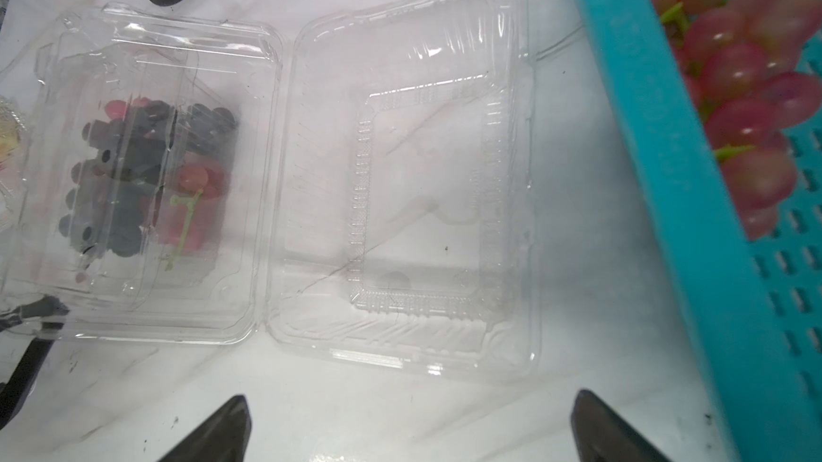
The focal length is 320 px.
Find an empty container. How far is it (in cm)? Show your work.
Pixel: (419, 187)
Endpoints: (394, 2), (403, 369)
Size in the image = sqrt((403 - 394)**2 + (369 - 2)**2) = 367 px
Real size ~ 24.3 cm
Distance from the camera = focal length * real size / size in the image = 320 * 24.3 / 367 = 21.2 cm
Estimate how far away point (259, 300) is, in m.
0.233
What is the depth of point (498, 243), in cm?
18.4
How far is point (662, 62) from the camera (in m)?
0.077
